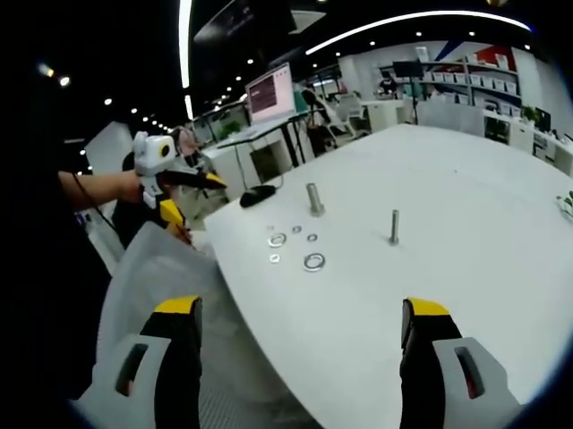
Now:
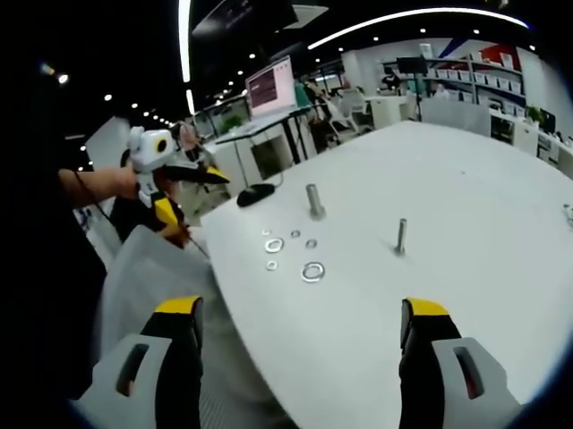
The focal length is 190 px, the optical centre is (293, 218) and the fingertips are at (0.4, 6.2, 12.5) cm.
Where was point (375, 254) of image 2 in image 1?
[372, 247]
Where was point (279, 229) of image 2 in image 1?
[281, 225]
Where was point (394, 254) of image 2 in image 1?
[388, 244]
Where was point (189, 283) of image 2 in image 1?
[193, 282]
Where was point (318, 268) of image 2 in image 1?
[318, 259]
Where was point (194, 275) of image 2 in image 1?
[201, 271]
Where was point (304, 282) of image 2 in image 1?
[305, 272]
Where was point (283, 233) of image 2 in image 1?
[285, 229]
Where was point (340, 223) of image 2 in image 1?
[339, 220]
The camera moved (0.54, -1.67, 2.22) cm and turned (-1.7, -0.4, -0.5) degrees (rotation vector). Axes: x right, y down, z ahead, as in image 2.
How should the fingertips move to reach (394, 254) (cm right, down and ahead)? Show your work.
In image 1: (388, 244)
Lens distortion: large, but it has little effect on this depth
Corrected for the turn = (388, 244) rotated by (1.7, 0.4, 0.5) degrees = (389, 239)
Disparity in y = 239 - 254 = -15 px
Pixels from centre = 239 - 218 = 21 px
Depth = (focal length × move down - pixels from centre × move ahead) / disparity = (190 × (-1.67) - 21 × 2.22) / (-15) = (-317.3 - 46.62) / (-15) = -363.92 / (-15) = 24.3 cm
Right of the camera ≈ 14.4 cm
Down from the camera ≈ 5.2 cm
From the fingertips = (right, down, depth) - fingertips = (14.4, 5.2, 24.3) - (0.4, 6.2, 12.5) = (14.0, -1.0, 11.8) cm
Between the fingers? no
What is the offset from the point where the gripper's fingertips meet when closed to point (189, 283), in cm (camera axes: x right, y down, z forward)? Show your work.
In image 1: (193, 282)
Lens distortion: too large to triangulate
Depth ≈ 27.1 cm
Right of the camera ≈ -17.5 cm
Down from the camera ≈ 11.0 cm
From the fingertips = (right, down, depth) - fingertips = (-17.5, 11.0, 27.1) - (0.4, 6.2, 12.5) = (-17.9, 4.8, 14.6) cm
Between the fingers? no
